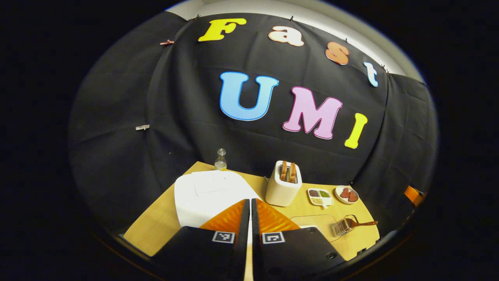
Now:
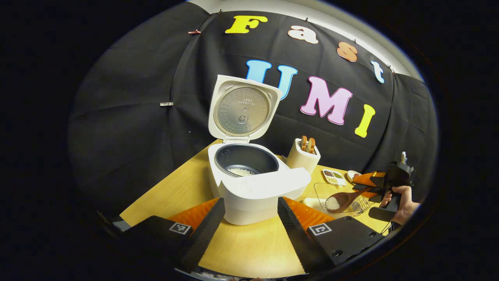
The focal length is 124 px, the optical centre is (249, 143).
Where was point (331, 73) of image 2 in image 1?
[318, 80]
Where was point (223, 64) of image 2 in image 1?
[196, 79]
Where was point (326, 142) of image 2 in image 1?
[313, 158]
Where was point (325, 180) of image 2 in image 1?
[309, 202]
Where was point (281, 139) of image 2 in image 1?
[263, 159]
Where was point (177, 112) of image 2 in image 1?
[155, 135]
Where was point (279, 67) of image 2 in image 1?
[257, 78]
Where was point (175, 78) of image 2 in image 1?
[149, 97]
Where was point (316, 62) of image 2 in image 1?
[301, 68]
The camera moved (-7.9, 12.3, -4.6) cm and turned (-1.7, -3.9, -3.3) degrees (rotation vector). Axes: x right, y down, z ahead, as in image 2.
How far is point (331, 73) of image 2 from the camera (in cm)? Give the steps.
Same point in image 1: (318, 80)
Lens distortion: too large to triangulate
Estimated depth: about 56.3 cm
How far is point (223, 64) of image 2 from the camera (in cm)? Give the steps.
Same point in image 1: (196, 79)
Lens distortion: too large to triangulate
Estimated depth: about 65.6 cm
